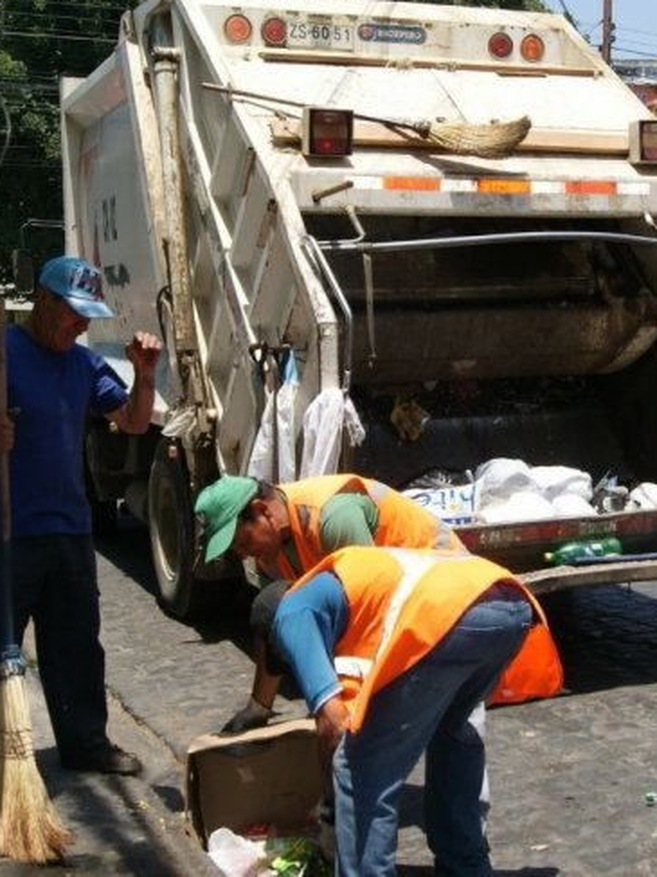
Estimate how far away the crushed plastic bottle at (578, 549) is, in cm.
589.8
